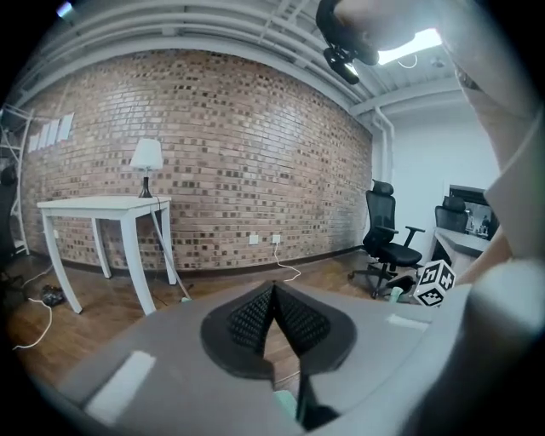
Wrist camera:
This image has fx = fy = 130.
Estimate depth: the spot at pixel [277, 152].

Depth: 1.21 meters.

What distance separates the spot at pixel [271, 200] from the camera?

Somewhere near 1.27 meters.

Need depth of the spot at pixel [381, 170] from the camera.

About 1.88 meters from the camera.

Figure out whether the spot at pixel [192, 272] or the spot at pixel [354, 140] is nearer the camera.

Going with the spot at pixel [192, 272].

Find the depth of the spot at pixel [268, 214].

About 1.29 meters.

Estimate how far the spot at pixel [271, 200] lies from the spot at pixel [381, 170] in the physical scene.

2.24 meters

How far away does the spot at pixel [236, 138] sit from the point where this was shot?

1.03 meters or so.

